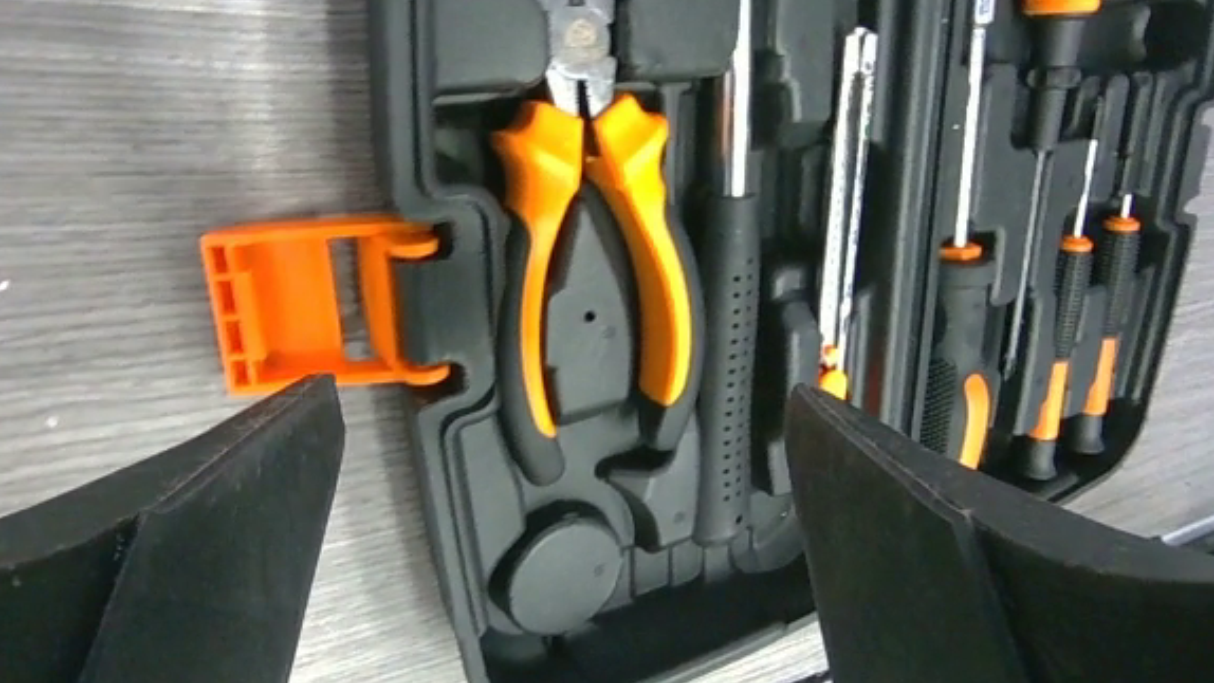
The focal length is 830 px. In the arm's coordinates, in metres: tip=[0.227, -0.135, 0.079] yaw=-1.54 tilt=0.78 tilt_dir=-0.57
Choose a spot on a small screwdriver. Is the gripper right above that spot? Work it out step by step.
Small screwdriver: pixel (1077, 250)
Spot straight below the gripper: (482, 342)
Error right in the image ≈ 0.226 m
Error up in the image ≈ 0.000 m
Image right, in the arm's axes = (cos(yaw), sin(yaw)) = (cos(-1.54), sin(-1.54)) = (0.031, -1.000)
Image up, in the arm's axes = (-sin(yaw), cos(yaw)) = (1.000, 0.031)
Move = error right · image right + error up · image up = 0.226 · (0.031, -1.000) + 0.000 · (1.000, 0.031) = (0.007, -0.226) m
Goal = tip + move = (0.227, -0.135) + (0.007, -0.226) = (0.234, -0.361) m
Distance to move = √(0.007² + (-0.226)²) = 0.226 m
Lined up (within 0.02 m)? 0.226 ≥ 0.02, so no
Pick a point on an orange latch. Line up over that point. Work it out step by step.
Orange latch: pixel (269, 271)
Spot straight below the gripper: (482, 342)
Error right in the image ≈ -0.040 m
Error up in the image ≈ 0.014 m
Image right, in the arm's axes = (cos(yaw), sin(yaw)) = (cos(-1.54), sin(-1.54)) = (0.031, -1.000)
Image up, in the arm's axes = (-sin(yaw), cos(yaw)) = (1.000, 0.031)
Move = error right · image right + error up · image up = -0.040 · (0.031, -1.000) + 0.014 · (1.000, 0.031) = (0.013, 0.040) m
Goal = tip + move = (0.227, -0.135) + (0.013, 0.040) = (0.240, -0.095) m
Distance to move = √(0.013² + 0.040²) = 0.042 m
Already lined up (within 0.02 m)? 0.042 ≥ 0.02, so no
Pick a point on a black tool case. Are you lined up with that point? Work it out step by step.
Black tool case: pixel (589, 605)
Spot straight below the gripper: (482, 342)
Error right in the image ≈ 0.036 m
Error up in the image ≈ -0.087 m
Image right, in the arm's axes = (cos(yaw), sin(yaw)) = (cos(-1.54), sin(-1.54)) = (0.031, -1.000)
Image up, in the arm's axes = (-sin(yaw), cos(yaw)) = (1.000, 0.031)
Move = error right · image right + error up · image up = 0.036 · (0.031, -1.000) + (-0.087) · (1.000, 0.031) = (-0.086, -0.039) m
Goal = tip + move = (0.227, -0.135) + (-0.086, -0.039) = (0.141, -0.174) m
Distance to move = √((-0.086)² + (-0.039)²) = 0.094 m
Lined up (within 0.02 m)? 0.094 ≥ 0.02, so no
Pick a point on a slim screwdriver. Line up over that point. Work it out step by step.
Slim screwdriver: pixel (961, 388)
Spot straight below the gripper: (482, 342)
Error right in the image ≈ 0.163 m
Error up in the image ≈ -0.038 m
Image right, in the arm's axes = (cos(yaw), sin(yaw)) = (cos(-1.54), sin(-1.54)) = (0.031, -1.000)
Image up, in the arm's axes = (-sin(yaw), cos(yaw)) = (1.000, 0.031)
Move = error right · image right + error up · image up = 0.163 · (0.031, -1.000) + (-0.038) · (1.000, 0.031) = (-0.033, -0.164) m
Goal = tip + move = (0.227, -0.135) + (-0.033, -0.164) = (0.194, -0.299) m
Distance to move = √((-0.033)² + (-0.164)²) = 0.167 m
Already lined up (within 0.02 m)? 0.167 ≥ 0.02, so no
